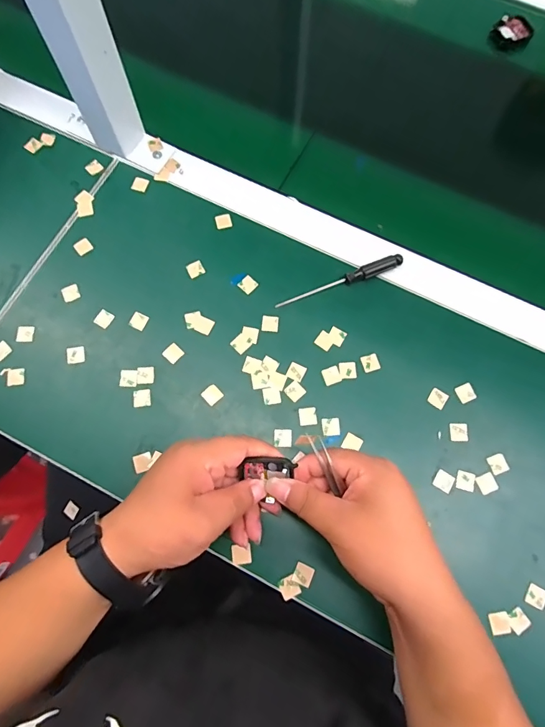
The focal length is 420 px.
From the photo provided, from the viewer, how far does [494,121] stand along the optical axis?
1008 millimetres

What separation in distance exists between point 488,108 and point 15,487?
54.59 inches

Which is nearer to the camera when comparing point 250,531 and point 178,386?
point 250,531

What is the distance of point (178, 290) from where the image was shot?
0.415 meters

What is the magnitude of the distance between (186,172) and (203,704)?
1.534 ft

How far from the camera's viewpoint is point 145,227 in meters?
0.439

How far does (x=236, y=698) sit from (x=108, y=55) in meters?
0.519

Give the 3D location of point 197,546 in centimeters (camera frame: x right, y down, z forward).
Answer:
(-5.1, 12.4, 28.3)

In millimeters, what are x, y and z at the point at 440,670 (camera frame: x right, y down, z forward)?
(105, 193, 262)

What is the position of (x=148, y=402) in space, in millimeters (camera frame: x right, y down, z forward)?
(-114, 36, 384)

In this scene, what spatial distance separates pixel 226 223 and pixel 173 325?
12.4 centimetres

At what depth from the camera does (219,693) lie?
0.277 metres

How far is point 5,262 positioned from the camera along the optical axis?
42.4 cm

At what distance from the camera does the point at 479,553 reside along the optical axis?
13.50 inches

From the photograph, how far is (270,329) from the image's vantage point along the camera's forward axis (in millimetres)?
403

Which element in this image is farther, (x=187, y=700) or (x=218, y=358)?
(x=218, y=358)

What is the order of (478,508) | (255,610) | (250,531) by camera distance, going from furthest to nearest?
(255,610), (478,508), (250,531)

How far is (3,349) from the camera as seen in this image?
0.396 meters

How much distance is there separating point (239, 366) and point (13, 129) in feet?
1.220

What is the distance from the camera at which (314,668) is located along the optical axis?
0.346 m

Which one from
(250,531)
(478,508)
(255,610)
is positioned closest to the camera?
(250,531)

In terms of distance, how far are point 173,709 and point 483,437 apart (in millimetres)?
316

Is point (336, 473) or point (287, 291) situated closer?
point (336, 473)
